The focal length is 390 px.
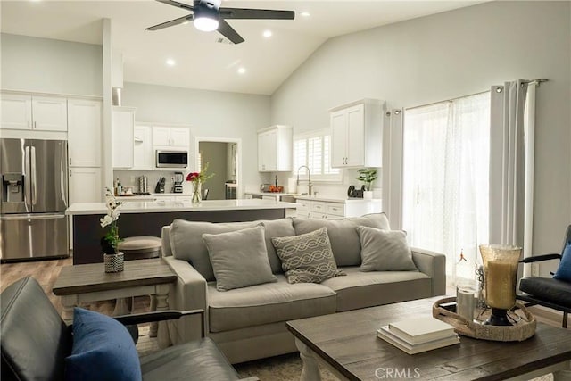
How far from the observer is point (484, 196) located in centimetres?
423

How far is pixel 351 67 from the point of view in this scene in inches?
247

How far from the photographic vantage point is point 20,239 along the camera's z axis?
18.6 ft

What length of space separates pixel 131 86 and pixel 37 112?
2043 millimetres

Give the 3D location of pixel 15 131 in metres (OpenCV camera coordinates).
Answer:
(-4.05, -0.88, 5.88)

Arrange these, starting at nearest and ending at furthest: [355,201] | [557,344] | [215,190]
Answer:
[557,344] → [355,201] → [215,190]

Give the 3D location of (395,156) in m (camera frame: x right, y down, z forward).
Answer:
(1.46, -0.45, 5.20)

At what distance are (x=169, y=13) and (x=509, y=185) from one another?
15.6 ft

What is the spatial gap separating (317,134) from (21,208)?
15.9ft

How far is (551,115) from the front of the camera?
3594mm

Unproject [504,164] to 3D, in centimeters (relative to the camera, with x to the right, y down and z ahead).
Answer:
(213, -25, 380)

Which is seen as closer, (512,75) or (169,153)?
(512,75)

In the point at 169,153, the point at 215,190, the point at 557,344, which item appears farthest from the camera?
the point at 215,190

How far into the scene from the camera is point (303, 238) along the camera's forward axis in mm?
3070

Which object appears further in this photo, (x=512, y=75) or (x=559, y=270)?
(x=512, y=75)

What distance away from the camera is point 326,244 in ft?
10.1

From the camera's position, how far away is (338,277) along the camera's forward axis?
9.77 feet

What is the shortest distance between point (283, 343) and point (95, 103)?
17.4ft

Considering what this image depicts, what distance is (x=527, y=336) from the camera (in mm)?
1766

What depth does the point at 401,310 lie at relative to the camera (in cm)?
213

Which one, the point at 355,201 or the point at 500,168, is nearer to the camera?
the point at 500,168

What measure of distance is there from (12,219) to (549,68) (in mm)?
6823

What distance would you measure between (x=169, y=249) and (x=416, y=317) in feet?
6.24
